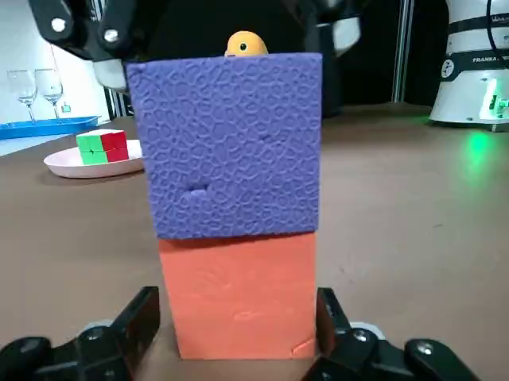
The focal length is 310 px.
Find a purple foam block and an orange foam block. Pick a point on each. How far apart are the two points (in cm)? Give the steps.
Purple foam block: at (231, 143), depth ≈ 10.7 cm
Orange foam block: at (238, 294), depth ≈ 12.8 cm
Gap in the image plane ≈ 6.0 cm
Depth gap = 12.8 - 10.7 = 2.1 cm
Total distance = √(gap in the image plane² + depth gap²) = √(6.0² + 2.1²) = 6.4 cm
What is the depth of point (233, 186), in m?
0.111
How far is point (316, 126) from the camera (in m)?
0.105
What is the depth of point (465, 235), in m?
0.229
